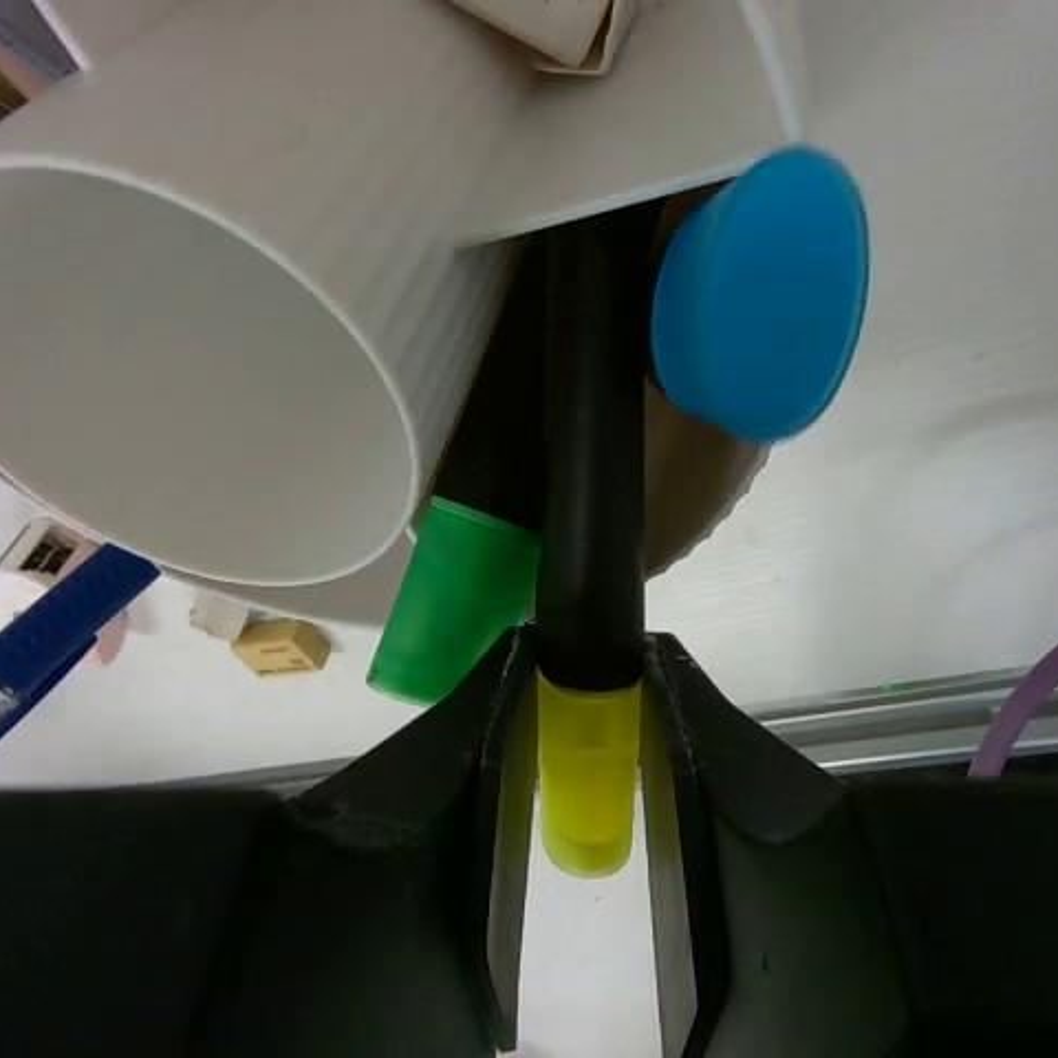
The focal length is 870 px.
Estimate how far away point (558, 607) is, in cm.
12.6
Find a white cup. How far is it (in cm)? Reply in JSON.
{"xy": [186, 296], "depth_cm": 12.8}
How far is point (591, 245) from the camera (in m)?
0.121
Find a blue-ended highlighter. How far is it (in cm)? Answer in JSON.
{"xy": [763, 274], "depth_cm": 10.3}
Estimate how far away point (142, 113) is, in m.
0.081
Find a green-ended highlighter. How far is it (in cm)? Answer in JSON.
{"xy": [470, 578], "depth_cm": 13.1}
